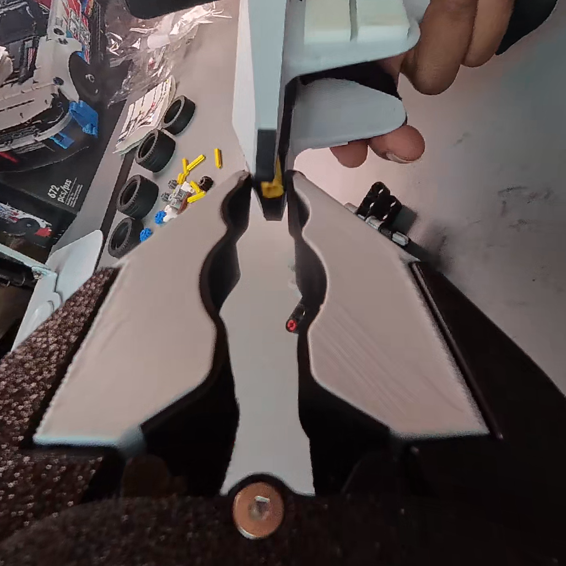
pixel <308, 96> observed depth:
17 centimetres.
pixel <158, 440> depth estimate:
7 centimetres.
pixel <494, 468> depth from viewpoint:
6 centimetres.
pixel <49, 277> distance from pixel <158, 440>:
56 centimetres.
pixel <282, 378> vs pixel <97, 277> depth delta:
16 centimetres.
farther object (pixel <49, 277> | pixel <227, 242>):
Pixel <49, 277>.
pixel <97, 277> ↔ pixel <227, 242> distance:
3 centimetres.
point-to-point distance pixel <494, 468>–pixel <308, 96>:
15 centimetres.
